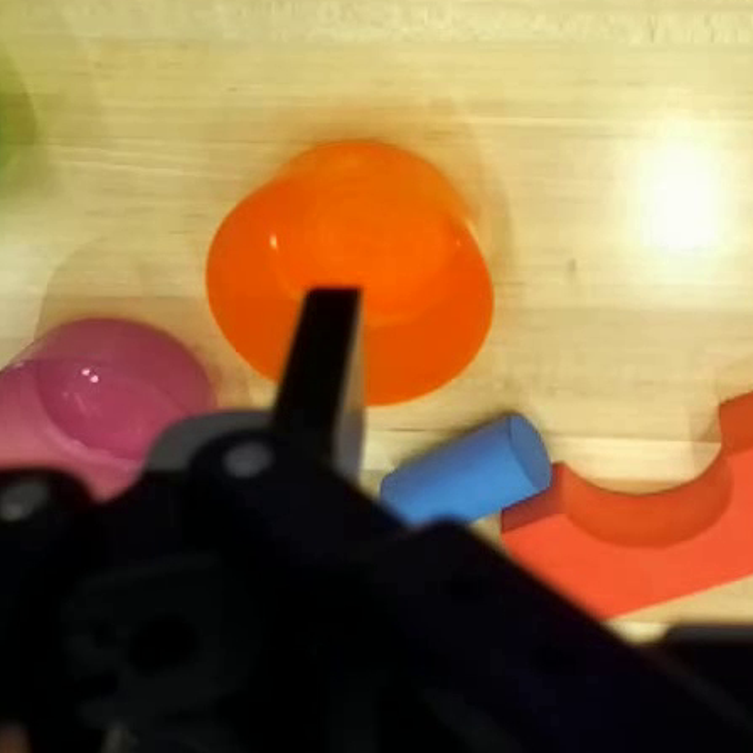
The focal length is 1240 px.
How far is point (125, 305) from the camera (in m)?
0.571
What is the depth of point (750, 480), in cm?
55.3
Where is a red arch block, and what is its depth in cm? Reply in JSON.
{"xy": [624, 551], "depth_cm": 58.2}
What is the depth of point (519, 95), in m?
0.503
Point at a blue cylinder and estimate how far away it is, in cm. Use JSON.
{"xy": [489, 467], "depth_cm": 56.6}
